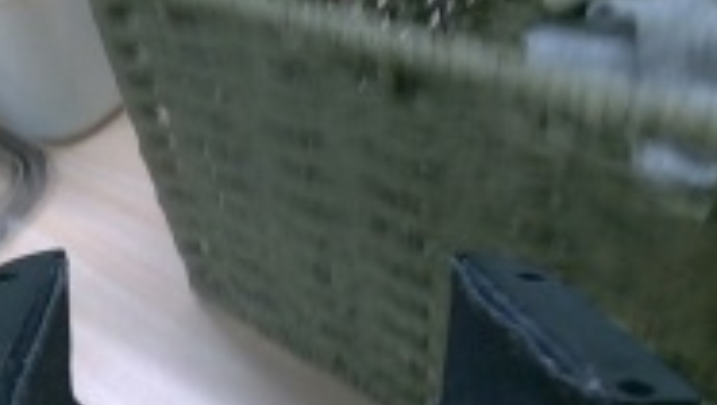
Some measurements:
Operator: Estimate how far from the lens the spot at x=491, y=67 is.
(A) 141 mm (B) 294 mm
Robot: A
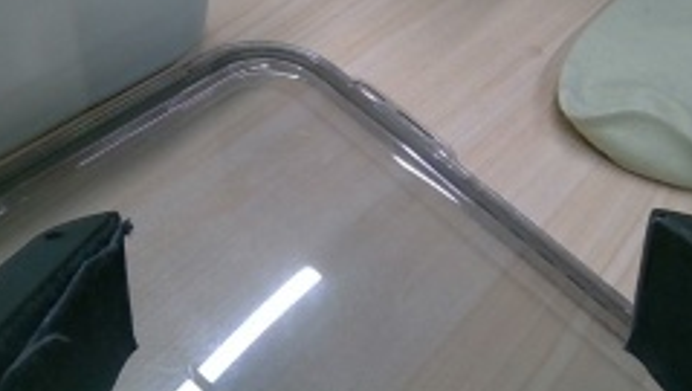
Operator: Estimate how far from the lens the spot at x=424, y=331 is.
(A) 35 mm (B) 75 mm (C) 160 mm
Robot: C
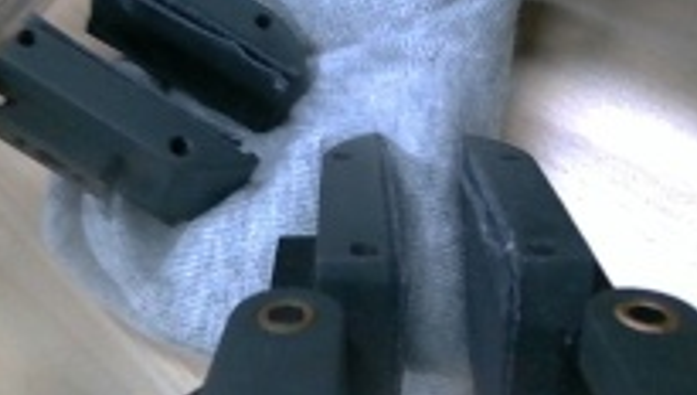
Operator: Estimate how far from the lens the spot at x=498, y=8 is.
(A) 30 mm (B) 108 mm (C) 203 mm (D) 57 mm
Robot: B
